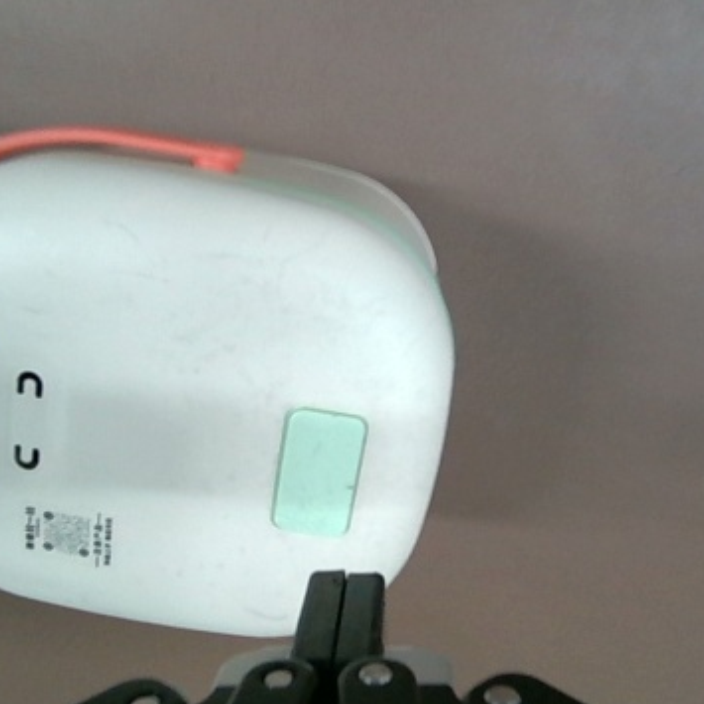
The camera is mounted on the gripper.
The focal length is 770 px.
Q1. From the camera's view, the space between the lid and the pale green rectangular button @ 320,470 lies on which side of the lid, right or left?
A1. Right

Q2. If a robot told to pick up whichever of the lid or the pale green rectangular button @ 320,470 is on the right grabbed the wrong one, which did it grab?
A2. The lid

